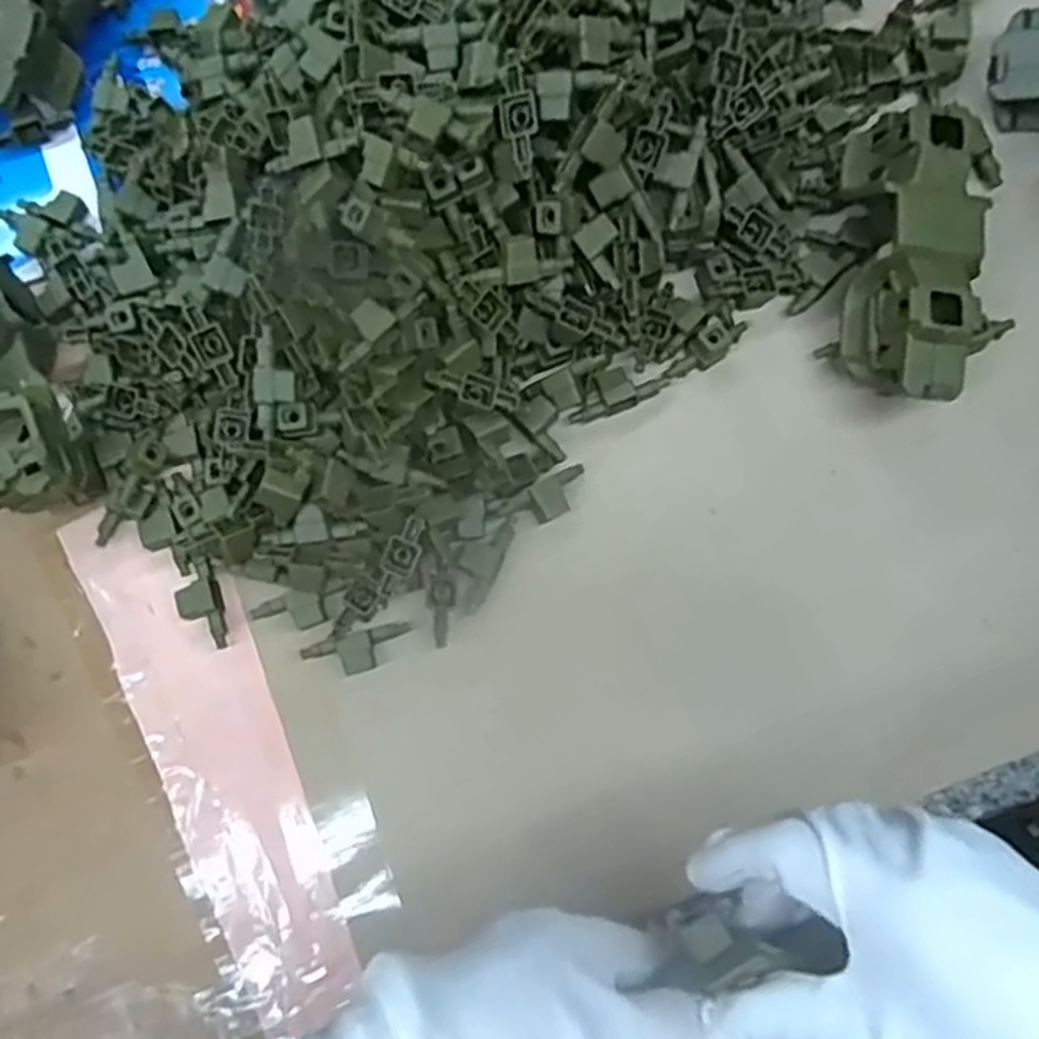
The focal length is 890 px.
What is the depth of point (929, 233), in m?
0.53
